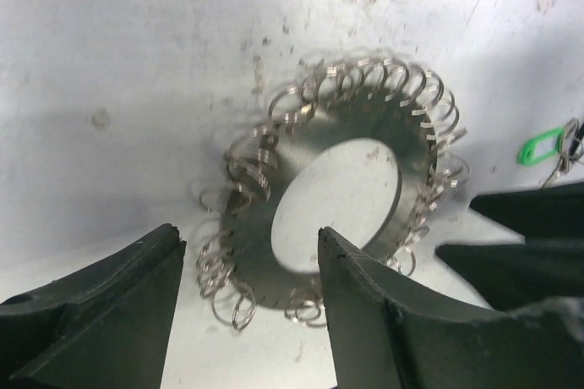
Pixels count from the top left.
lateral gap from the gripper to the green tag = right 0.22 metres
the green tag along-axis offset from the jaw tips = 0.12 metres
